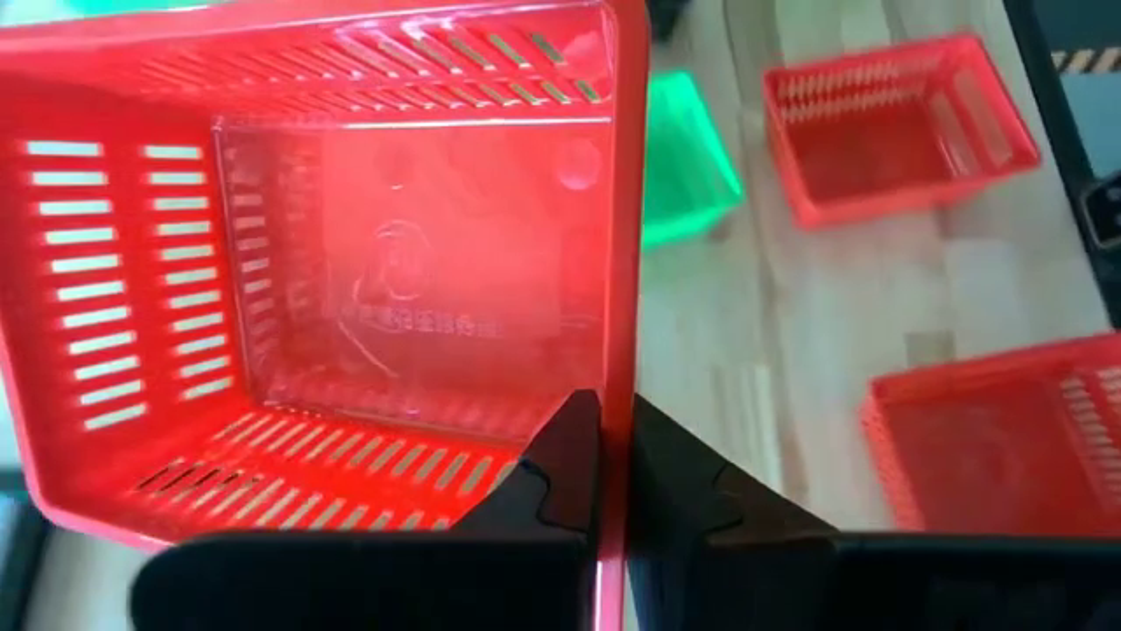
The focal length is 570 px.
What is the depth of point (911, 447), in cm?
36.5
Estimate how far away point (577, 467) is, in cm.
7.3
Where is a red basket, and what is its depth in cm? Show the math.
Pixel: (894, 120)
Endpoints: (885, 48), (916, 208)
Apparent span = √((916 − 885)² + (208 − 48)²) = 163 px
Real span ≈ 12.0 cm
Depth = focal length × real span ÷ apparent span = 570 × 12.0 ÷ 163 = 42.0 cm
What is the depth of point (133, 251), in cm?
17.6
